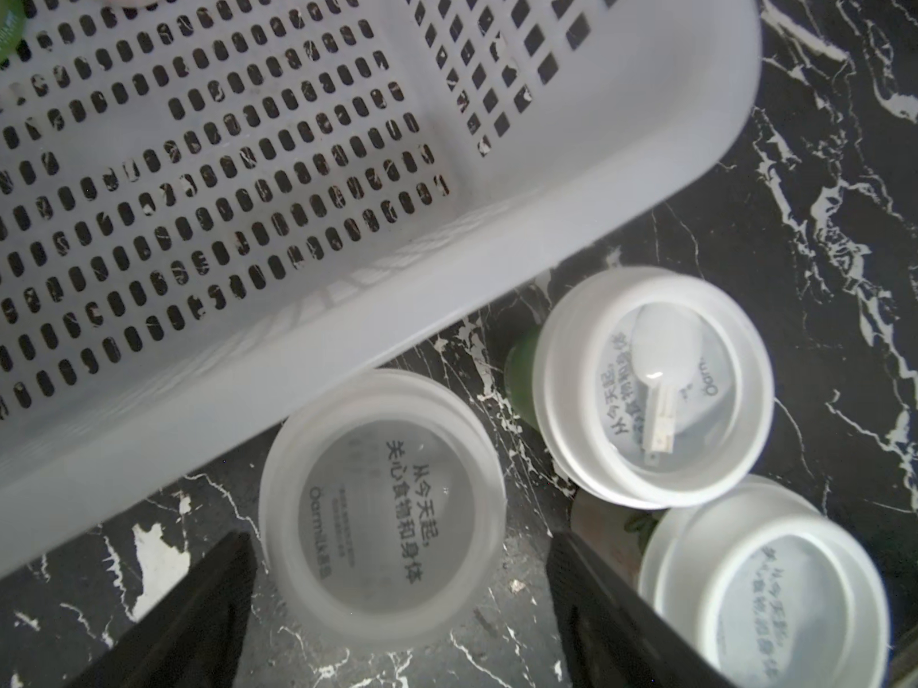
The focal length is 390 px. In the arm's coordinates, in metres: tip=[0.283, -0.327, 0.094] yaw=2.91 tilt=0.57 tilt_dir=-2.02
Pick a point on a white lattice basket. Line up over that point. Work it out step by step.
White lattice basket: pixel (227, 192)
Where the gripper would land: (397, 526)
Offset right in the image ≈ -0.069 m
Offset up in the image ≈ 0.116 m
Image right, in the arm's axes = (cos(yaw), sin(yaw)) = (cos(2.91), sin(2.91)) = (-0.973, 0.230)
Image up, in the arm's axes = (-sin(yaw), cos(yaw)) = (-0.230, -0.973)
Move = offset right × image right + offset up × image up = -0.069 × (-0.973, 0.230) + 0.116 × (-0.230, -0.973) = (0.040, -0.129) m
Goal = tip + move = (0.283, -0.327) + (0.040, -0.129) = (0.323, -0.456) m
Length of the move = √(0.040² + (-0.129)²) = 0.135 m
Lined up before moving (within 0.02 m)? 0.135 ≥ 0.02, so no
